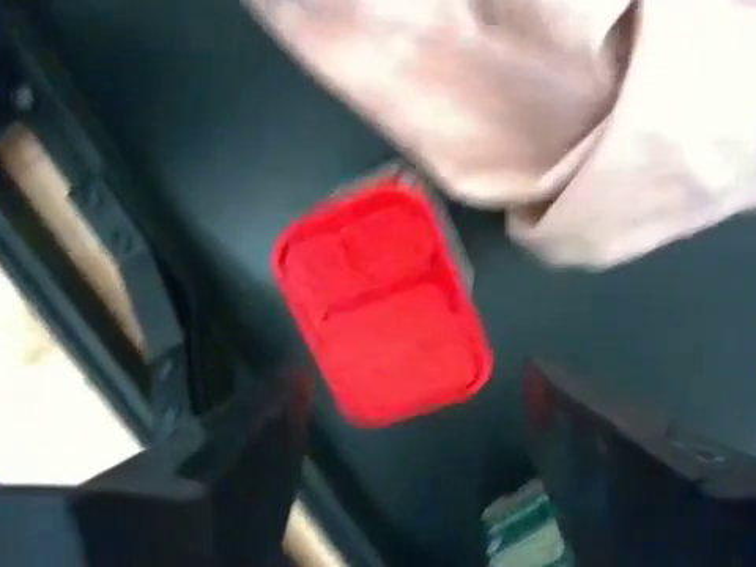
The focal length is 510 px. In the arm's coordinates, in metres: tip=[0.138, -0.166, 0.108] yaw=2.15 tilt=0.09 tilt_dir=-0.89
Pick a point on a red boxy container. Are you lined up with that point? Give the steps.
Red boxy container: at (367, 270)
Spot straight below the gripper: (417, 308)
Error right in the picture ≈ -0.015 m
Error up in the picture ≈ 0.011 m
Picture right, in the arm's axes = (cos(yaw), sin(yaw)) = (cos(2.15), sin(2.15)) = (-0.547, 0.837)
Picture up, in the arm's axes = (-sin(yaw), cos(yaw)) = (-0.837, -0.547)
Move = error right · picture right + error up · picture up = -0.015 · (-0.547, 0.837) + 0.011 · (-0.837, -0.547) = (-0.001, -0.019) m
Target = tip + move = (0.138, -0.166) + (-0.001, -0.019) = (0.137, -0.185) m
Distance to move = √((-0.001)² + (-0.019)²) = 0.019 m
Lined up (within 0.02 m)? 0.019 < 0.02, so yes
